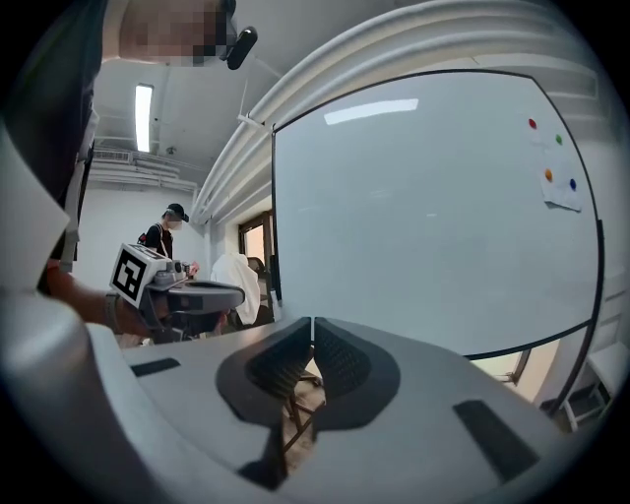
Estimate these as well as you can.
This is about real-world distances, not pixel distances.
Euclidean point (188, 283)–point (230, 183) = 166cm
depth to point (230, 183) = 147cm
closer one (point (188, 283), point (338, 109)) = Point (188, 283)
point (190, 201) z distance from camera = 253cm
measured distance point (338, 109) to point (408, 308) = 69cm
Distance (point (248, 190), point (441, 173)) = 190cm
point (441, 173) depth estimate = 29cm
